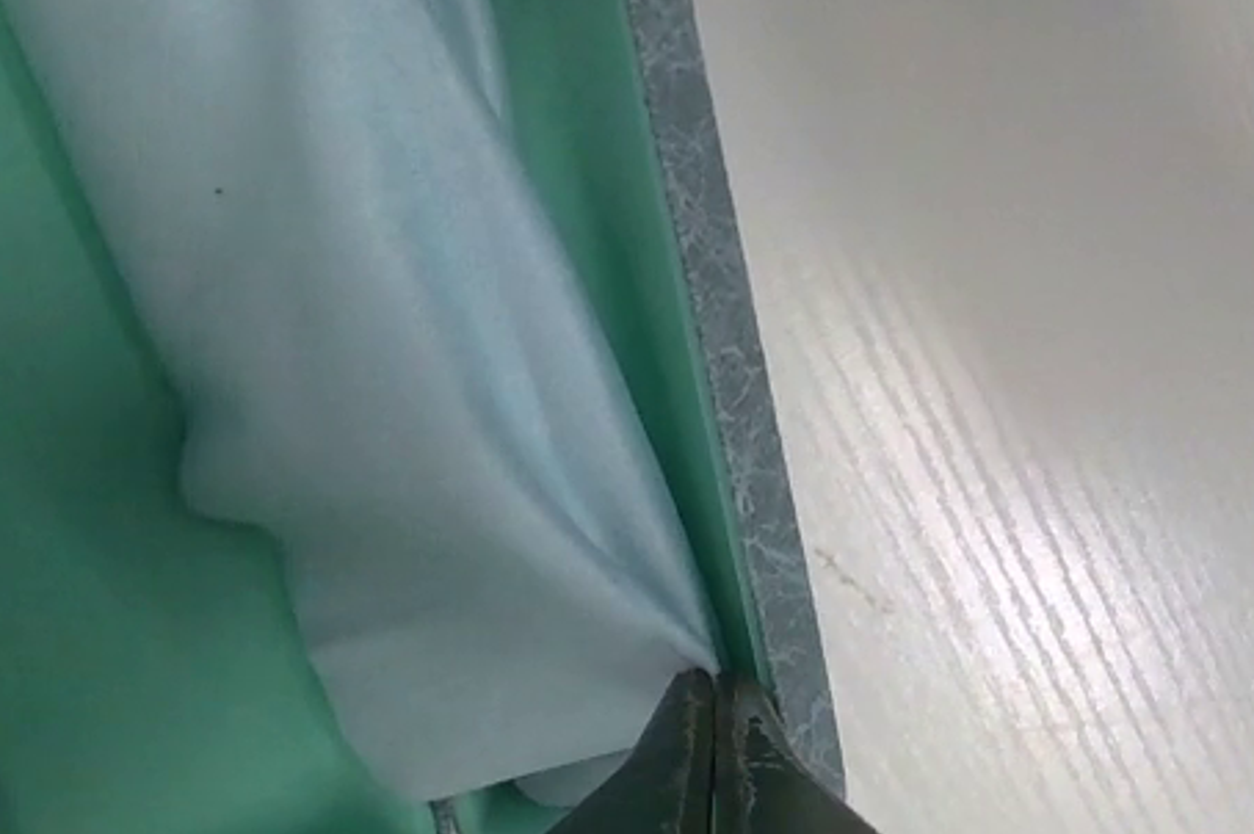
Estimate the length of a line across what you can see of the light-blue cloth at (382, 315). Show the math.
True size ~ 5.9 cm
Opposite edges: (180, 390), (559, 250)
Size in pixels = sqrt((559 - 180)**2 + (390 - 250)**2) = 404 px
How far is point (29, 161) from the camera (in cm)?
15.1
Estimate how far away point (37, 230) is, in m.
0.152
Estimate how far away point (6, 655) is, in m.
0.154
